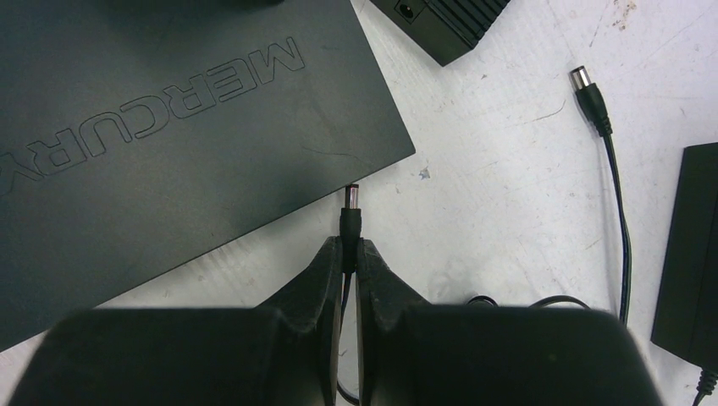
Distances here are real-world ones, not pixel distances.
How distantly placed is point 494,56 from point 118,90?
5.89 inches

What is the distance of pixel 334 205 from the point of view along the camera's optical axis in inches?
6.15

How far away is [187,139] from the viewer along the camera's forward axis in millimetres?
121

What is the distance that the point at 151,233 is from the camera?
4.73 inches

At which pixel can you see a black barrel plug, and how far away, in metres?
[349, 212], 0.141 metres

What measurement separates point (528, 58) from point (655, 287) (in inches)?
5.37

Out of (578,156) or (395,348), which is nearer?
(395,348)

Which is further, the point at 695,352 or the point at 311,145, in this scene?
the point at 695,352

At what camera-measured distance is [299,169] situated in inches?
5.03

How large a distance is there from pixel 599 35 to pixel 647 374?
19.5 cm

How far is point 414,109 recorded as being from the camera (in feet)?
0.524

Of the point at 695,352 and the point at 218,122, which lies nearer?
the point at 218,122

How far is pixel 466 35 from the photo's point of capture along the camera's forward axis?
0.133 meters

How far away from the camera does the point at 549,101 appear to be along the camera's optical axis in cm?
17.2

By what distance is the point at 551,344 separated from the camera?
32mm

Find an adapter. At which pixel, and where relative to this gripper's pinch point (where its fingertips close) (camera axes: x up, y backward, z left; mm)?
(689, 245), offset (-3, -29, -167)

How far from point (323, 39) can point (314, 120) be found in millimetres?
28

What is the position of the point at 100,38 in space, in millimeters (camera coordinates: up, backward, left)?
(52, -114, 81)

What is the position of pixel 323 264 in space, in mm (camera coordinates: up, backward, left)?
(-19, -112, 10)
